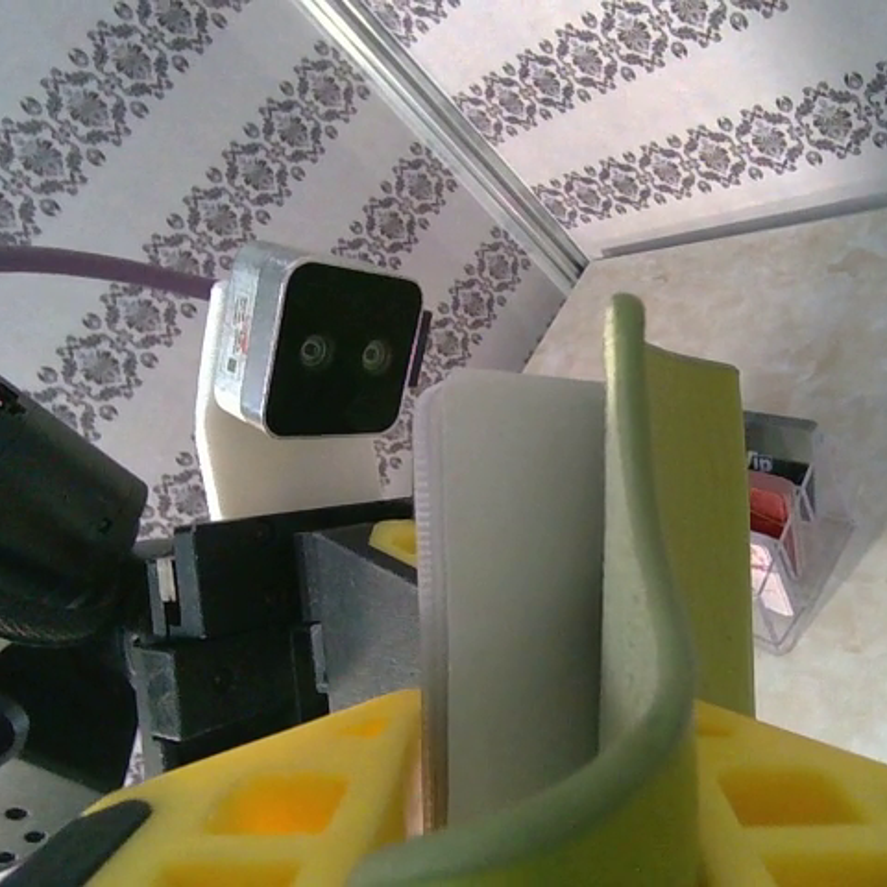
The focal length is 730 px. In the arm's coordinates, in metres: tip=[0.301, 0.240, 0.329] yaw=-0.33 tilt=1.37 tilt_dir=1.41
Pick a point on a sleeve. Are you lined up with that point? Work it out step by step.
Sleeve: at (512, 592)
Spot straight below the gripper: (533, 725)
Gap right in the picture ≈ 0.008 m (as if seen from straight overhead; perspective puts the point's pixel left of the landing spot)
Gap up in the picture ≈ 0.009 m
Picture right, in the arm's axes = (cos(yaw), sin(yaw)) = (cos(-0.33), sin(-0.33)) = (0.946, -0.324)
Picture up, in the arm's axes = (-sin(yaw), cos(yaw)) = (0.324, 0.946)
Move = gap right × picture right + gap up × picture up = 0.008 × (0.946, -0.324) + 0.009 × (0.324, 0.946) = (0.010, 0.006) m
Goal = tip + move = (0.301, 0.240) + (0.010, 0.006) = (0.311, 0.246) m
Distance to move = √(0.010² + 0.006²) = 0.012 m
Lined up (within 0.02 m)? 0.012 < 0.02, so yes
